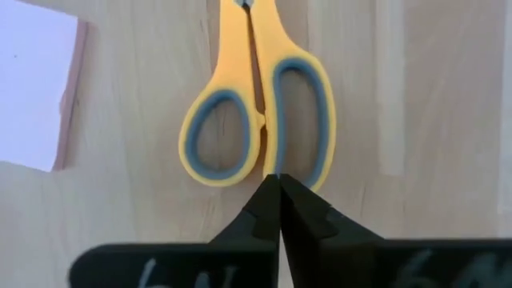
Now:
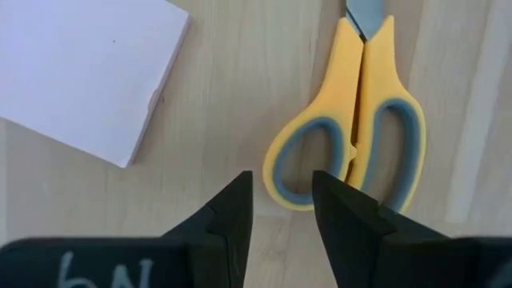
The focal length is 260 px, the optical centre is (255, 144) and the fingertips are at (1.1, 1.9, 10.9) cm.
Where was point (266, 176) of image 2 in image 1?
[183, 160]
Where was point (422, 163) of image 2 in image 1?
[334, 116]
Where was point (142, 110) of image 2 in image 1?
[56, 114]
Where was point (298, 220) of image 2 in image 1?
[227, 197]
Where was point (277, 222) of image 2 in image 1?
[208, 203]
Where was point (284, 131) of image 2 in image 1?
[190, 111]
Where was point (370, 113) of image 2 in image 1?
[267, 76]
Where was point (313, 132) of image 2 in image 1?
[222, 106]
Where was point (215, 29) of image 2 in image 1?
[110, 28]
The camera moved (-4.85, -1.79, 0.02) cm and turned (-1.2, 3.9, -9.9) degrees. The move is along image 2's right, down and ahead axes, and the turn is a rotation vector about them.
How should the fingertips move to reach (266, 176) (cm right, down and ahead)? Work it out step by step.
Same point in image 1: (183, 160)
Lens distortion: small
Corrected for the turn = (183, 160) rotated by (1.2, -3.9, 9.9) degrees = (162, 140)
Disparity in x = 162 - 266 = -104 px
Pixels from centre = 162 - 255 = -93 px
Depth = (focal length * move right - pixels from centre * move ahead) / disparity = (260 * (-4.85) - (-93) * 0.02) / (-104) = (-1261 - (-1.86)) / (-104) = -1259.14 / (-104) = 12.1 cm
Right of the camera = (x - centre x) * depth / focal length = (266 - 255) * 12.1 / 260 = 0.5 cm
Down from the camera = (y - centre y) * depth / focal length = (176 - 144) * 12.1 / 260 = 1.5 cm
Offset = (right, down, depth) - fingertips = (0.5, 1.5, 12.1) - (1.1, 1.9, 10.9) = (-0.6, -0.4, 1.2) cm
If I closed now, would that point be between the fingertips? maybe
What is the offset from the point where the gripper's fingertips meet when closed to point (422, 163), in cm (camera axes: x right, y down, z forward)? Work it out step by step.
Same point in image 1: (334, 116)
Lens distortion: small
Corrected for the turn = (334, 116) rotated by (1.2, -3.9, 9.9) degrees = (319, 123)
Disparity in x = 319 - 422 = -103 px
Pixels from centre = 319 - 255 = 64 px
Depth = (focal length * move right - pixels from centre * move ahead) / disparity = (260 * (-4.85) - 64 * 0.02) / (-103) = (-1261 - 1.28) / (-103) = -1262.28 / (-103) = 12.3 cm
Right of the camera ~ 8.1 cm
Down from the camera ~ 0.9 cm
Offset = (right, down, depth) - fingertips = (8.1, 0.9, 12.3) - (1.1, 1.9, 10.9) = (7.0, -1.0, 1.4) cm
If I closed now, would that point be between the fingertips? no
